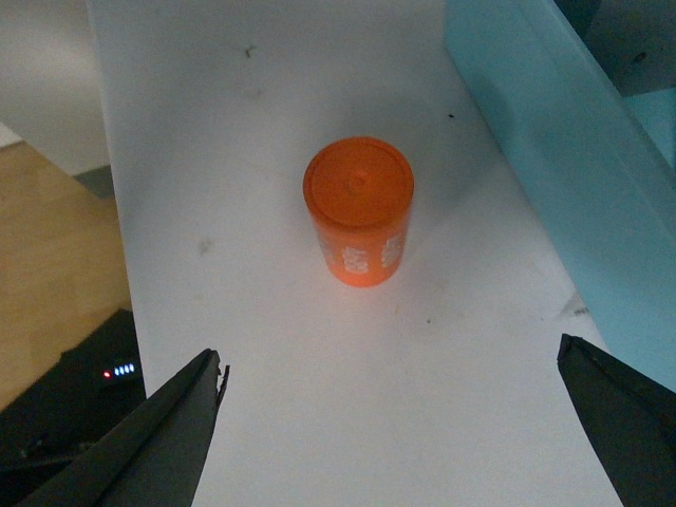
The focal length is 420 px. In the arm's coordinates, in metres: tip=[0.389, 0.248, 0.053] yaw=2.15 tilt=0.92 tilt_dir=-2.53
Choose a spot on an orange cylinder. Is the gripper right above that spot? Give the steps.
Orange cylinder: at (357, 182)
Spot straight below the gripper: (361, 398)
Offset right in the image ≈ -0.003 m
Offset up in the image ≈ 0.079 m
Image right, in the arm's axes = (cos(yaw), sin(yaw)) = (cos(2.15), sin(2.15)) = (-0.547, 0.837)
Image up, in the arm's axes = (-sin(yaw), cos(yaw)) = (-0.837, -0.547)
Move = offset right × image right + offset up × image up = -0.003 × (-0.547, 0.837) + 0.079 × (-0.837, -0.547) = (-0.064, -0.046) m
Goal = tip + move = (0.389, 0.248) + (-0.064, -0.046) = (0.325, 0.202) m
Length of the move = √((-0.064)² + (-0.046)²) = 0.079 m
Lined up (within 0.02 m)? 0.079 ≥ 0.02, so no
